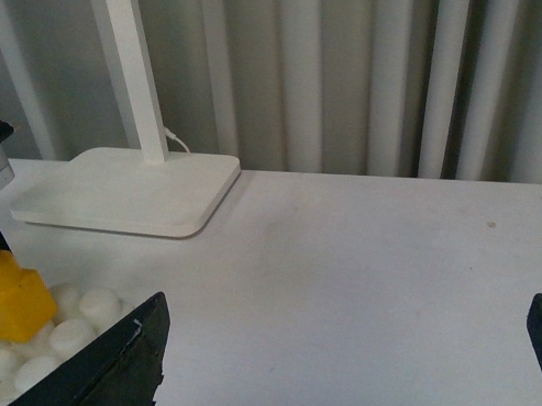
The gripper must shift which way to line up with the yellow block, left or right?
left
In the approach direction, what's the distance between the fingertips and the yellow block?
4.5 inches
